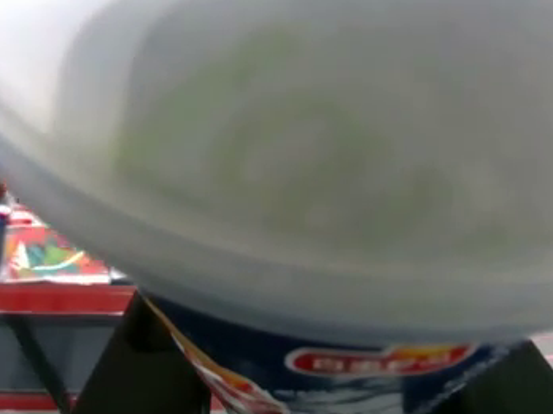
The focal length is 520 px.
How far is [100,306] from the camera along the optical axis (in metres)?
0.64

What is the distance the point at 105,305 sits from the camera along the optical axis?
635mm

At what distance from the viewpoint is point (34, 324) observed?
955mm

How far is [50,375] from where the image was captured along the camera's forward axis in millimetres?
912

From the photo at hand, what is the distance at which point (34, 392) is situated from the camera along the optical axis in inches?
35.69
